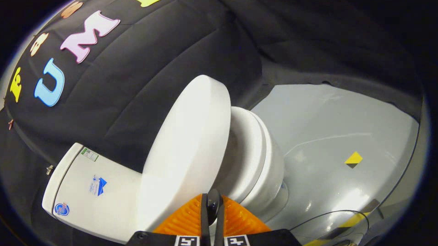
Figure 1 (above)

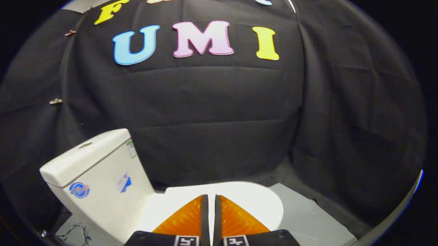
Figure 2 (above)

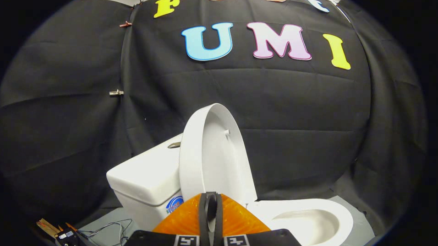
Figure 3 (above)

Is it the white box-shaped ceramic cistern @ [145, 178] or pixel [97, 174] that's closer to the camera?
the white box-shaped ceramic cistern @ [145, 178]
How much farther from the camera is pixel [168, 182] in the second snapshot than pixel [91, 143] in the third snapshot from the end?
23.1 centimeters
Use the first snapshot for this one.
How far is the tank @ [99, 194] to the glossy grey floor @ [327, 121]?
approximately 82.2 centimeters
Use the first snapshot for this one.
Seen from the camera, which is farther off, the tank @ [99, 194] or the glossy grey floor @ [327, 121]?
the glossy grey floor
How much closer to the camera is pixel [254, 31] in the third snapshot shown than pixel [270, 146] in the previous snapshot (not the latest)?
26.8 centimeters
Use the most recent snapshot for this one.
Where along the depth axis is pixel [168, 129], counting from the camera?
approximately 88.0 centimeters
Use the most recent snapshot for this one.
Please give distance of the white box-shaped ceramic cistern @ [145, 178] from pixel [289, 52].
approximately 96.0 centimeters
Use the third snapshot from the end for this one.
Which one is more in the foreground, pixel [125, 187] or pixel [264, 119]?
pixel [125, 187]
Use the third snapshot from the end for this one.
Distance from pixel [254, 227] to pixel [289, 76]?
approximately 96.8 centimeters
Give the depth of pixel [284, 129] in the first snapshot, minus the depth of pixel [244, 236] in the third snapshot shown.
55.8 centimeters
